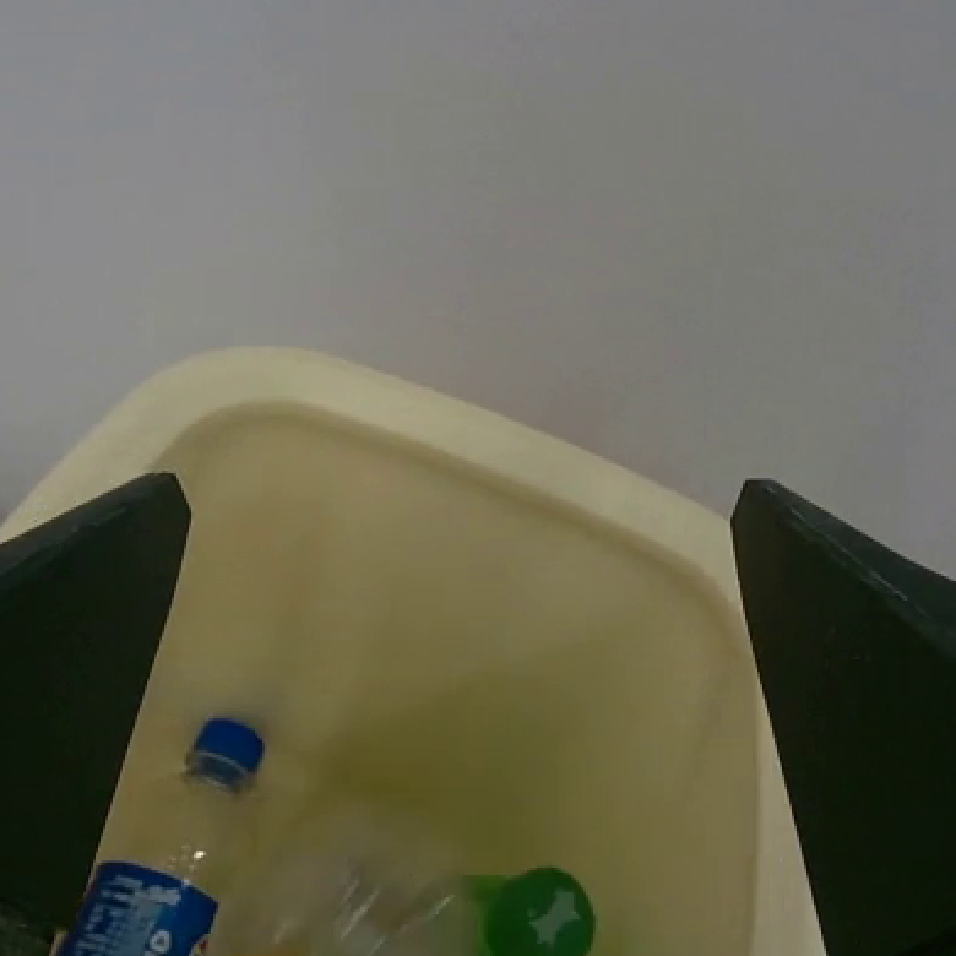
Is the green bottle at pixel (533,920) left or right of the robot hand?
Right!
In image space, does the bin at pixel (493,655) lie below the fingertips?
Yes.
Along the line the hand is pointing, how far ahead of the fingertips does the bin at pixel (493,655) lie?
Close to 2.5 in.
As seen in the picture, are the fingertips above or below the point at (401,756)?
In the picture, the fingertips are above the point at (401,756).
